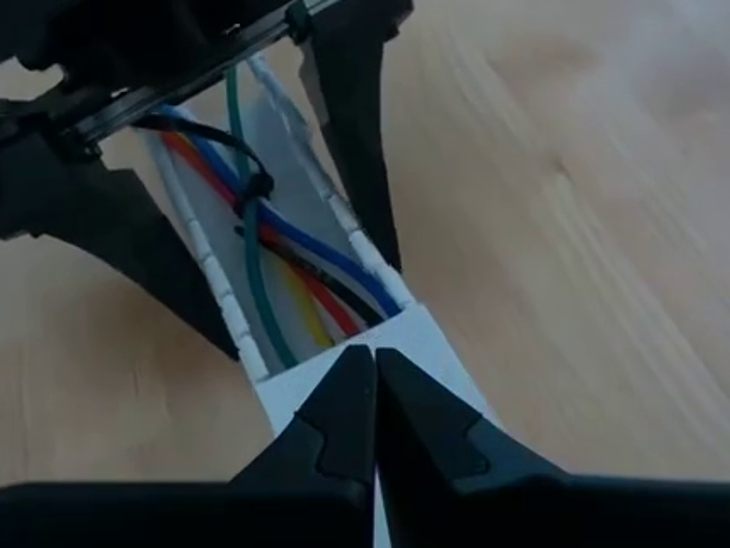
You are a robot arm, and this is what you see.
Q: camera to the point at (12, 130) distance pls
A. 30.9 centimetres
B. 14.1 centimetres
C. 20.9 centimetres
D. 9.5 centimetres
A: B. 14.1 centimetres
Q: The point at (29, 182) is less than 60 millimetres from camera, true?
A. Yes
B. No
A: B. No
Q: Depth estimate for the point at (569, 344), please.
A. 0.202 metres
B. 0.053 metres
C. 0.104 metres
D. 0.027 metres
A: A. 0.202 metres
